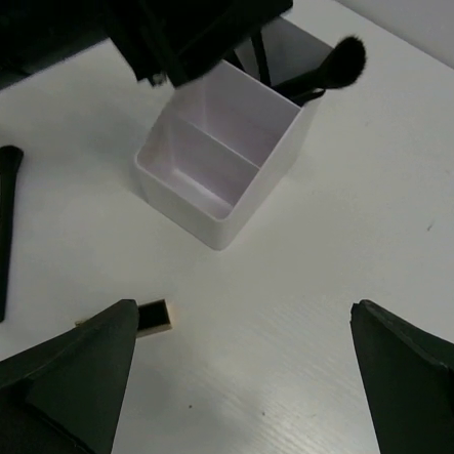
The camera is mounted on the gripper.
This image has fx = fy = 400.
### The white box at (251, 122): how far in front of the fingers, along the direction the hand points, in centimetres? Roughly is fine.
23 cm

